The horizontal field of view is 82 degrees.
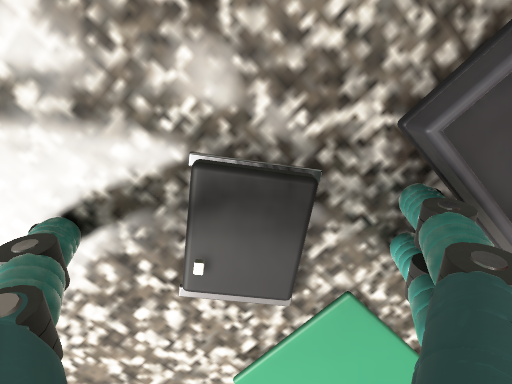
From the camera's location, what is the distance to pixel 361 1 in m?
0.10

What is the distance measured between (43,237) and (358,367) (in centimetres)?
16.1

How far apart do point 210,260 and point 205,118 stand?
0.06 metres

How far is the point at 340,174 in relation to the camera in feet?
0.41

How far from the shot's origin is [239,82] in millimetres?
109

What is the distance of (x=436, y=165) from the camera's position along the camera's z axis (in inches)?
4.57

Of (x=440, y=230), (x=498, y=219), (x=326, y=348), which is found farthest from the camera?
(x=326, y=348)

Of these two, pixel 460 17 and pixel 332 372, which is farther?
pixel 332 372

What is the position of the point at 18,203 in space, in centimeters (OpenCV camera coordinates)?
(-9.8, 0.5, 12.3)

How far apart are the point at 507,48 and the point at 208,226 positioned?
0.12 metres

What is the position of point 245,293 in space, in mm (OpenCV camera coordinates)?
(-5, 45, 131)

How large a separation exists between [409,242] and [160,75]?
0.388 feet

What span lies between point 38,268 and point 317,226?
10.3 cm

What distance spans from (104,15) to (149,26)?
0.049 feet

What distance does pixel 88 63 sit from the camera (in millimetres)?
105

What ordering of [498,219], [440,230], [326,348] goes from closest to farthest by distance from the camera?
[440,230]
[498,219]
[326,348]

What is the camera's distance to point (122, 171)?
12.0 cm

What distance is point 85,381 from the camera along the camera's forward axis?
16.0 cm

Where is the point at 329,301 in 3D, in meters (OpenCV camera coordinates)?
(0.037, 0.055, 0.147)

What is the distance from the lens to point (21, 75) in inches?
4.16

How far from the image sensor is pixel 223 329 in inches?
5.94

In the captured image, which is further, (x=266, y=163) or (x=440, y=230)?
(x=266, y=163)

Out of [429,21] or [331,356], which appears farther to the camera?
[331,356]
